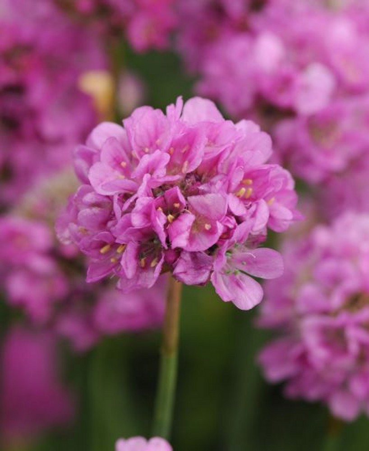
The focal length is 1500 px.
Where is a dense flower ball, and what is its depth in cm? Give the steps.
Position in the image: (180, 200)
Edge pixels: (80, 188), (297, 215)
Apparent size = sqrt((297 - 80)^2 + (215 - 188)^2) = 219 px
True size ≈ 2.3 cm
Depth = focal length * true size / apparent size = 1500 * 2.3 / 219 = 15.8 cm
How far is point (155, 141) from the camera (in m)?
0.161
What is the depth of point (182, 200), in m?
0.155
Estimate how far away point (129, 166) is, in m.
0.162
